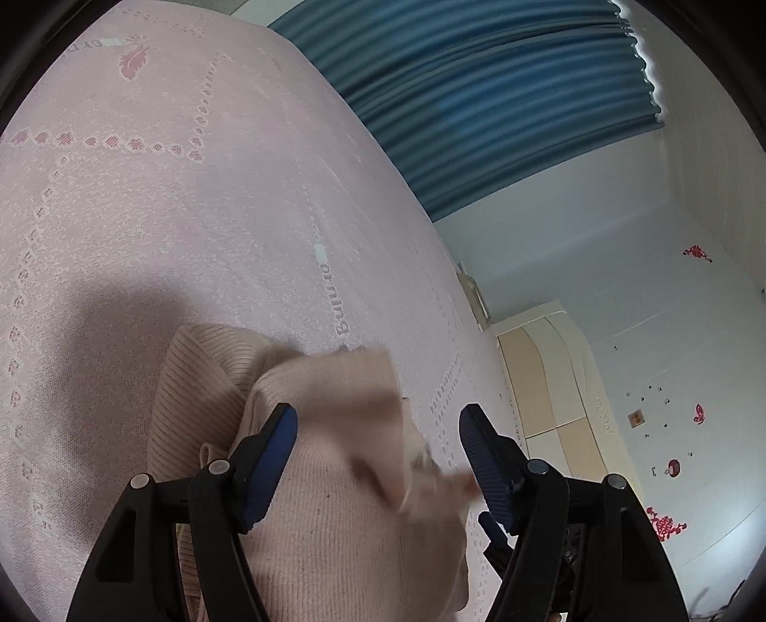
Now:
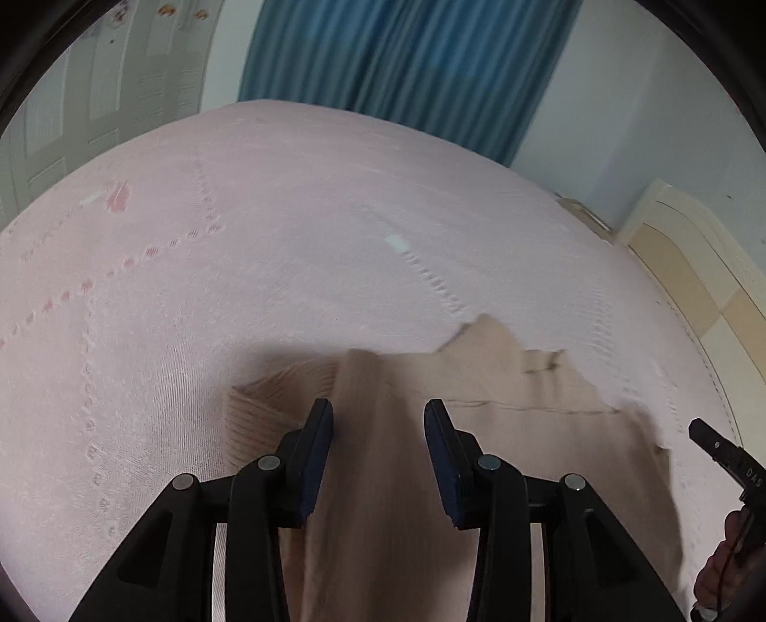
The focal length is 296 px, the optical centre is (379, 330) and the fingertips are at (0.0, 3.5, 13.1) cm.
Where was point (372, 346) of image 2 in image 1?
[275, 334]
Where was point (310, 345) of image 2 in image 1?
[232, 312]
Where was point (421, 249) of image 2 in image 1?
[335, 268]
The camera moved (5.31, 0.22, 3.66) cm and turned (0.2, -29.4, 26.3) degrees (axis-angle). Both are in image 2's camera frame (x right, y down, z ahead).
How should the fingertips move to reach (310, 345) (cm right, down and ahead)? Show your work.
Match in image 1: (232, 312)
Lens distortion: too large to triangulate
Depth ≈ 20.1 cm
Right of the camera = (x - centre x) · depth / focal length = (310 - 379) · 20.1 / 296 = -4.7 cm
Down from the camera = (y - centre y) · depth / focal length = (345 - 330) · 20.1 / 296 = 1.0 cm
From the fingertips = (right, down, depth) - fingertips = (-4.7, 1.0, 20.1) - (0.0, 3.5, 13.1) = (-4.7, -2.5, 7.0) cm
Between the fingers? no
